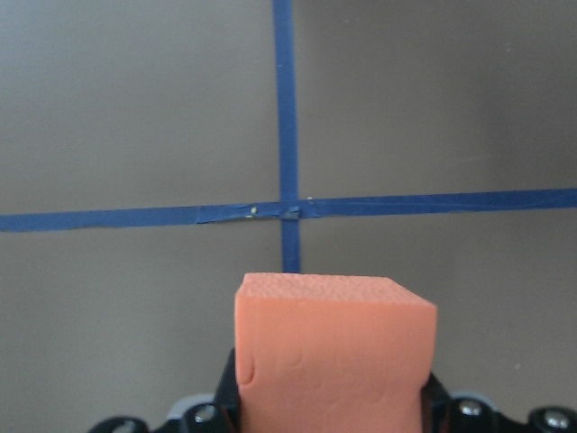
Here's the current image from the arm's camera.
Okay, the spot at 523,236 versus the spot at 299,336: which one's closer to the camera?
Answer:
The spot at 299,336.
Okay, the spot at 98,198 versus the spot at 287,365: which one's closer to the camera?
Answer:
The spot at 287,365.
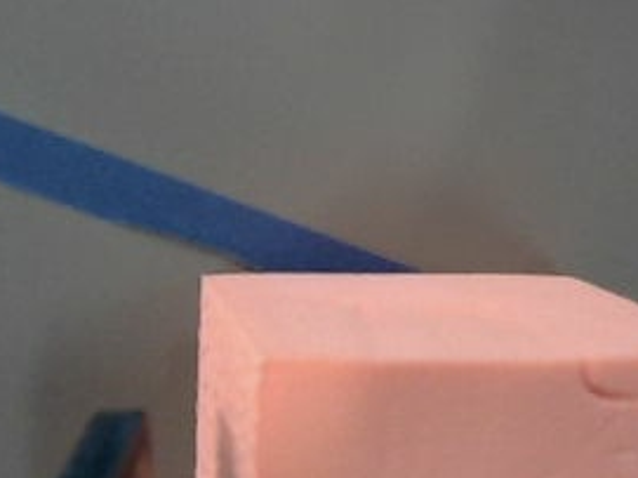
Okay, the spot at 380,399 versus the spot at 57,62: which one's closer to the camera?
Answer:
The spot at 380,399.
